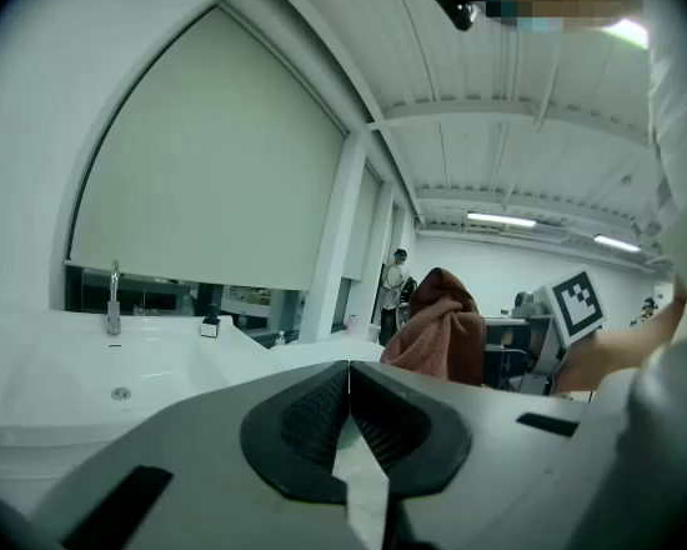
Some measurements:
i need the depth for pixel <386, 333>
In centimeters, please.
253.4 centimeters

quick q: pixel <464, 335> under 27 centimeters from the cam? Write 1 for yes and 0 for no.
1

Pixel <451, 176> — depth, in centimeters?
231.1 centimeters

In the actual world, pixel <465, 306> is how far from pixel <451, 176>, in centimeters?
292.6 centimeters

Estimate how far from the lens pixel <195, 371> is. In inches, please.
17.2 inches

